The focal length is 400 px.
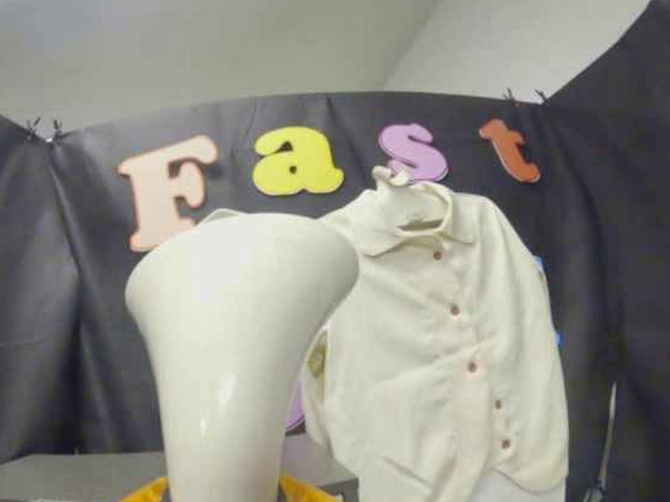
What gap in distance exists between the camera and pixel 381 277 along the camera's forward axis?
0.582 meters

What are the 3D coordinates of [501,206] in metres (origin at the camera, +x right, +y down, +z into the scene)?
(0.524, -0.173, 1.161)

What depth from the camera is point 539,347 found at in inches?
23.86

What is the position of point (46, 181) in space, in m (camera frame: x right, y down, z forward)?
(-0.648, -0.217, 0.744)

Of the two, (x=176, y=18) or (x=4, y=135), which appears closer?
(x=4, y=135)

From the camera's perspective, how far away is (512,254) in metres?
0.682

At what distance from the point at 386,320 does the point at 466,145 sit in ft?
3.067

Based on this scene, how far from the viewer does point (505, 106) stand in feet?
4.537

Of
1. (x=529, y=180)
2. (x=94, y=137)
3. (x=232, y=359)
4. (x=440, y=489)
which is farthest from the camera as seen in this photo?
(x=529, y=180)

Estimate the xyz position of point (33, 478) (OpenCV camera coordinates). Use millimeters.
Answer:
(-363, 324, 311)

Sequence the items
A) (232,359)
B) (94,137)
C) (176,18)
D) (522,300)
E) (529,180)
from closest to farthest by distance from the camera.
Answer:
(232,359), (522,300), (94,137), (529,180), (176,18)

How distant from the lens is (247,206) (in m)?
0.912

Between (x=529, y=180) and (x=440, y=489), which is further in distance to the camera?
(x=529, y=180)

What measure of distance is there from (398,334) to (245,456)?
0.470m

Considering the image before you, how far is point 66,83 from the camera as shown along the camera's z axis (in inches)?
68.72

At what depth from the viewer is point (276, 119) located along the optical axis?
106.8 centimetres

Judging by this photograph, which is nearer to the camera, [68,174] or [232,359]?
[232,359]

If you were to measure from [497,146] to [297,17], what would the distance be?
1728 millimetres

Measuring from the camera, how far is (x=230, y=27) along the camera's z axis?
6.615 feet

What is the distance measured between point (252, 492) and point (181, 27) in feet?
8.216

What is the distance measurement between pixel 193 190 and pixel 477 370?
2.369 feet

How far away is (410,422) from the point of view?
503 millimetres

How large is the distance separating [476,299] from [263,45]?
238.0 centimetres
